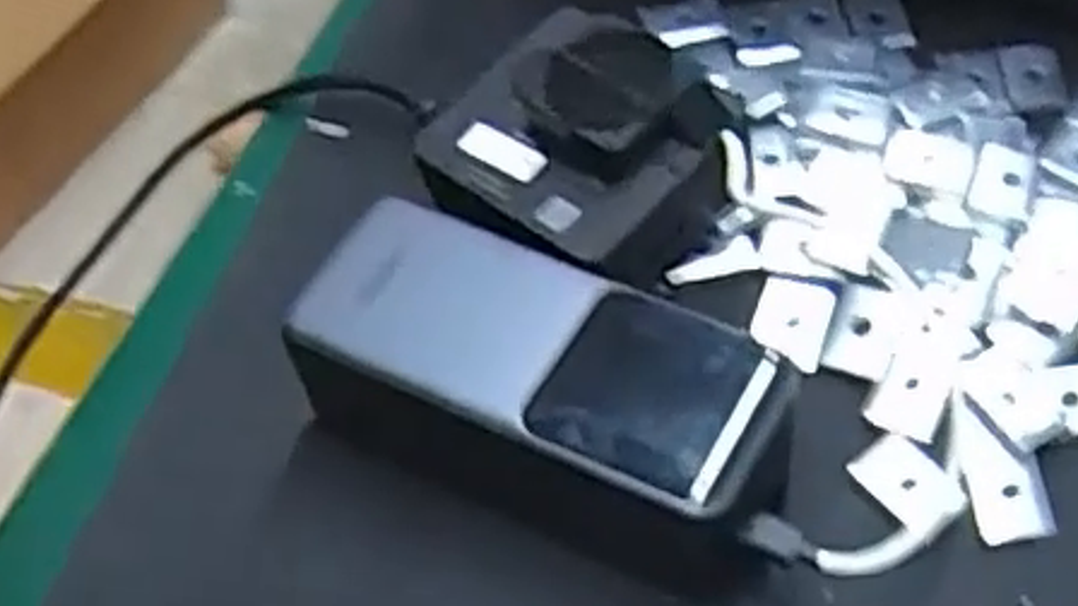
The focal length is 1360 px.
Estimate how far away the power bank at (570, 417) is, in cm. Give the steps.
Opposite edges: (306, 283), (784, 497)
True size: about 14.0 cm
Apparent size = sqrt((784 - 306)^2 + (497 - 283)^2) = 524 px
Depth = focal length * true size / apparent size = 1360 * 14.0 / 524 = 36.3 cm
